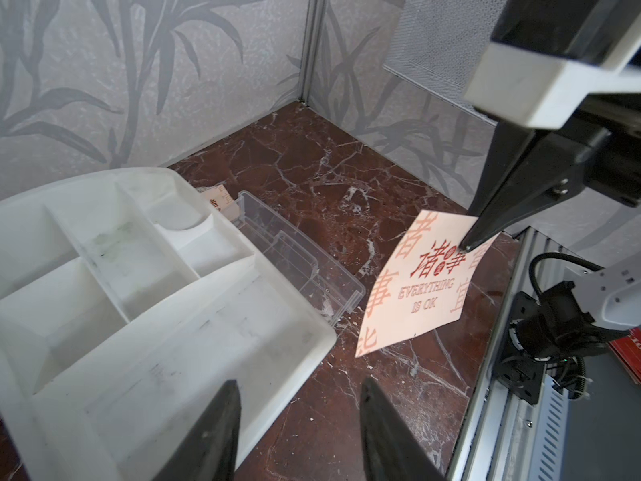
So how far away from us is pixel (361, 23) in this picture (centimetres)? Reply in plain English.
In camera coordinates, pixel (361, 23) has a depth of 68.6 centimetres.
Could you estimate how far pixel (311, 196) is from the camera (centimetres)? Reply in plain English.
In camera coordinates, pixel (311, 196) has a depth of 62.2 centimetres.
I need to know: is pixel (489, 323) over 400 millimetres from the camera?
yes
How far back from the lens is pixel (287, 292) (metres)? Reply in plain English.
The distance from the camera to pixel (287, 292) is 0.242 metres.
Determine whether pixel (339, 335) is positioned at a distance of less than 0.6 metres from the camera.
yes
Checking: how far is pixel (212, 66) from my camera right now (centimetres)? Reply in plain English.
The camera sees pixel (212, 66) at a depth of 57.8 centimetres.
